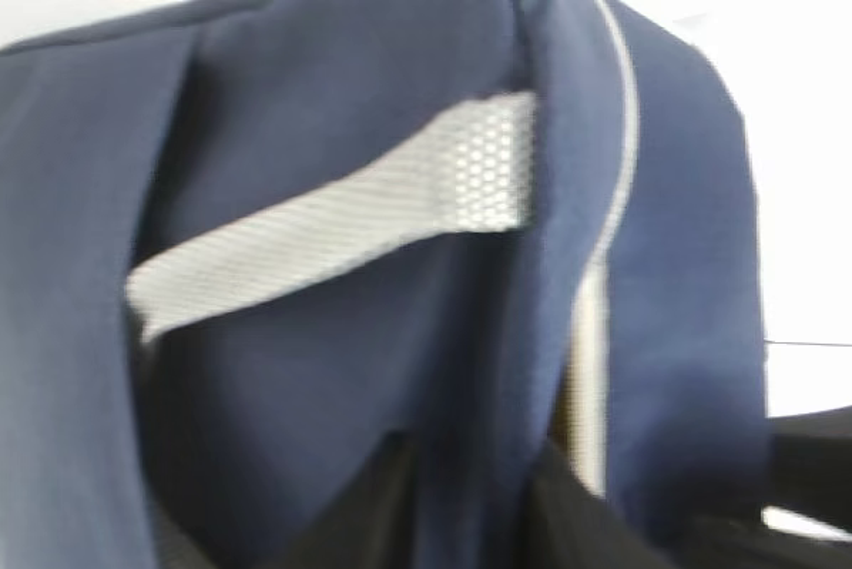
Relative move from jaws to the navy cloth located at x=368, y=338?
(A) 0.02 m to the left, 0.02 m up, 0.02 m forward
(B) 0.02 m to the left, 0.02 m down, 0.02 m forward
A
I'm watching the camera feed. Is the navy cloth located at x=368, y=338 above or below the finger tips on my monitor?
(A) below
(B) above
B
